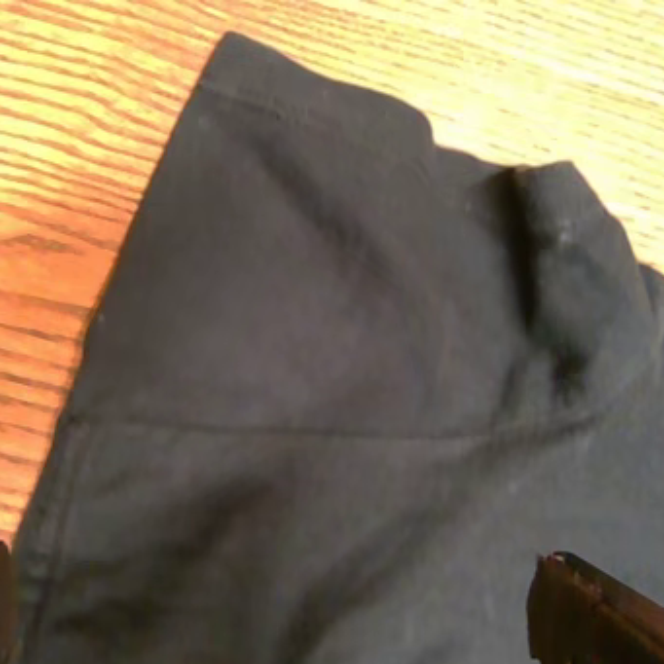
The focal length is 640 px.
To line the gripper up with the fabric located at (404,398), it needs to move 38 mm right.
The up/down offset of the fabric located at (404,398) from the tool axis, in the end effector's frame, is 22 mm down.
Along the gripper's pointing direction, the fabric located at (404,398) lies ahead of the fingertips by 91 mm.
